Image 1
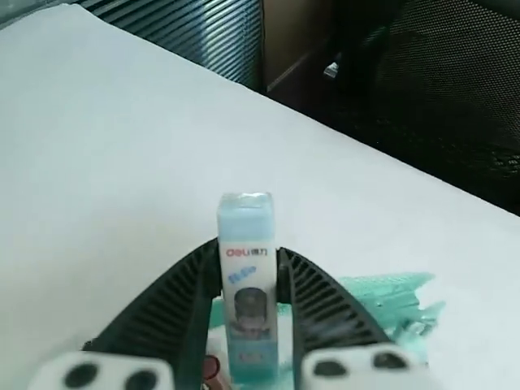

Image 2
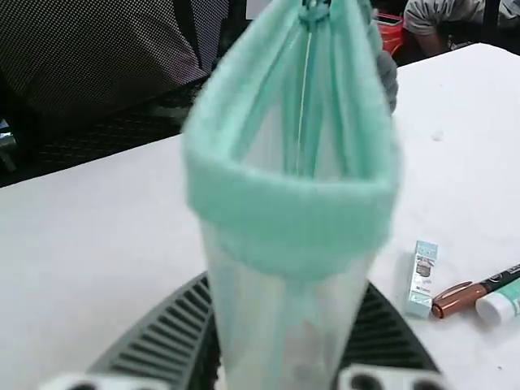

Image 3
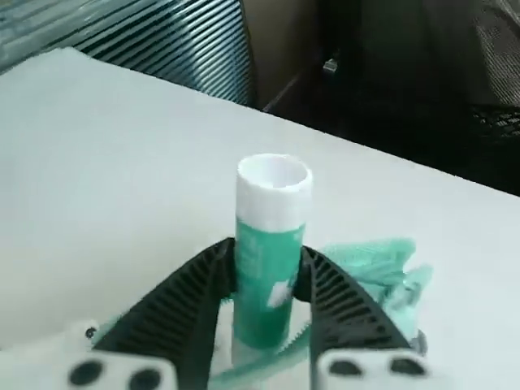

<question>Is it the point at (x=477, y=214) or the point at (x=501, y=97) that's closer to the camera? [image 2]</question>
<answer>point at (x=477, y=214)</answer>
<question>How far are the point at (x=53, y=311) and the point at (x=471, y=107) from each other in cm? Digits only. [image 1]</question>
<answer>67.4</answer>
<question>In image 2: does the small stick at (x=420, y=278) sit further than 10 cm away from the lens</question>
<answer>Yep.</answer>
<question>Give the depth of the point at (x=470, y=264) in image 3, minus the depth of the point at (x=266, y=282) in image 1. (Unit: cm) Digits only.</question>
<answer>23.0</answer>
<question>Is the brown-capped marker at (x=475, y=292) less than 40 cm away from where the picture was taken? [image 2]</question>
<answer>Yep.</answer>
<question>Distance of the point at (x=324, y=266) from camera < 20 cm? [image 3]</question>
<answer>Yep.</answer>
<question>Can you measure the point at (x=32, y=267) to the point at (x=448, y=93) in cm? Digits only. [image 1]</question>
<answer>66.1</answer>
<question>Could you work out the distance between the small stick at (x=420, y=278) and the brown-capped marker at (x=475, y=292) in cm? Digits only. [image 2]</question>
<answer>3.6</answer>
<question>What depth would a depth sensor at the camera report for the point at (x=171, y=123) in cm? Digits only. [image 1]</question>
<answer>47.1</answer>
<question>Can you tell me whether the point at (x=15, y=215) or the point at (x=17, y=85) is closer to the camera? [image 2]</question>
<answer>point at (x=15, y=215)</answer>
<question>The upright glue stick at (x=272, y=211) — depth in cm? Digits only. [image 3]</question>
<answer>11.4</answer>
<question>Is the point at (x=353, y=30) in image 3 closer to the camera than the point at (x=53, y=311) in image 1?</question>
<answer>Nope.</answer>
